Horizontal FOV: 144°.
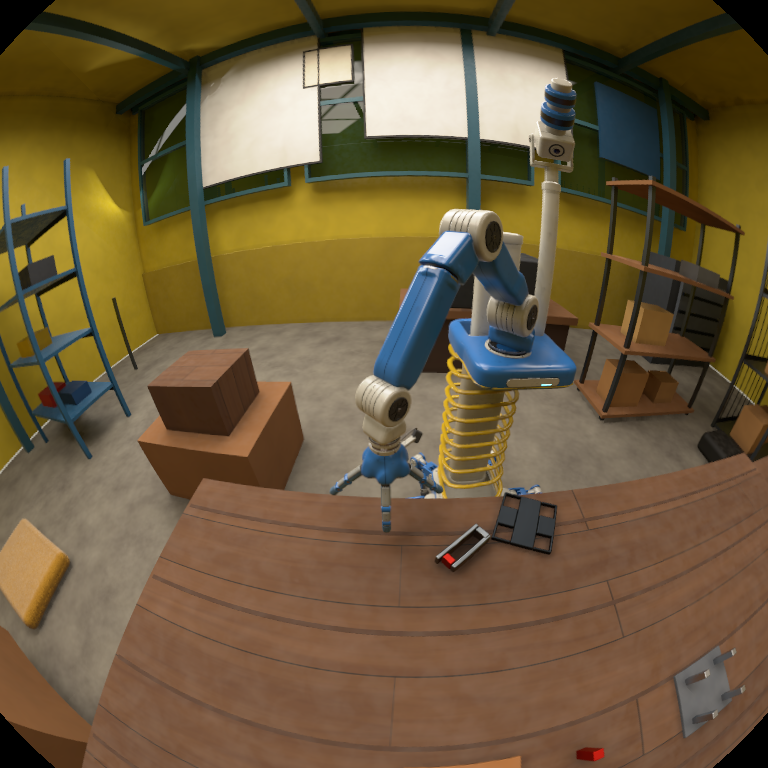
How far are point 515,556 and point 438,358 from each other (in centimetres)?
220.2

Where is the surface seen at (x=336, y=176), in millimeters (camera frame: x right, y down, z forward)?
(-541, -2364, 2888)

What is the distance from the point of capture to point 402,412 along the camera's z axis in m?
0.496

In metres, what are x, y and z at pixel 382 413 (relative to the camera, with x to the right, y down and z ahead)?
(-0.002, 0.045, 0.467)

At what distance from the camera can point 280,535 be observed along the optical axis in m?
0.593

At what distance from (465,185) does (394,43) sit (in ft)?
6.809

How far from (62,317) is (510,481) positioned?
16.642 ft

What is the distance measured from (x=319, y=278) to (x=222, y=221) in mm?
1661

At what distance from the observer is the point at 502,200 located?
9.995ft

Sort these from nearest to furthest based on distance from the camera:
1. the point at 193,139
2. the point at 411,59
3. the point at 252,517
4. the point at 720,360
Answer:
the point at 252,517 → the point at 411,59 → the point at 193,139 → the point at 720,360

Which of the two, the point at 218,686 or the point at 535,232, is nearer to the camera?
the point at 218,686

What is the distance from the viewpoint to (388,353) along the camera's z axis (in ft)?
1.590

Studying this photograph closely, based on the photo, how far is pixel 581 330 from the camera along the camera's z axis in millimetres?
3679

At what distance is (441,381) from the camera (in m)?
2.581

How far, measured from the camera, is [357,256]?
352.5 centimetres

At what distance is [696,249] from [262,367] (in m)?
6.624

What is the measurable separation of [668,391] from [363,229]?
3745mm

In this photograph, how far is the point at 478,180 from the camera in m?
2.783

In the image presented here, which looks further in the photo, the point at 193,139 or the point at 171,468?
the point at 193,139

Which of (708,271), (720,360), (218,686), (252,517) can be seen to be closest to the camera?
(218,686)

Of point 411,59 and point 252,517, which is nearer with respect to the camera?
point 252,517

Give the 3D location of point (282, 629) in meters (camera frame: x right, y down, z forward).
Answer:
(-0.185, 0.447, 0.407)

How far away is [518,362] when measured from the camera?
2.397 feet
